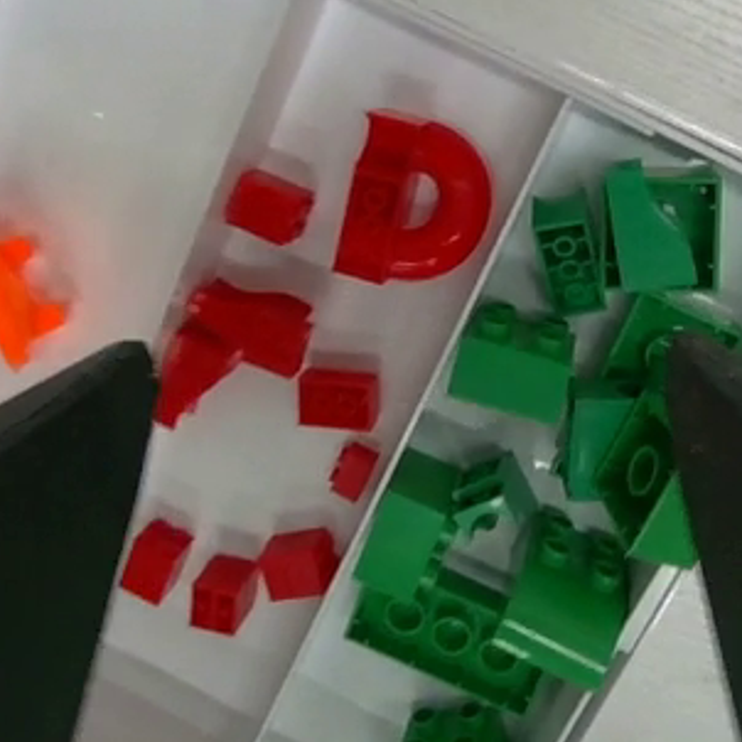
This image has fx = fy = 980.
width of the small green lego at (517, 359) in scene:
0.03 m
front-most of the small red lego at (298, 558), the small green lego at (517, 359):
the small green lego
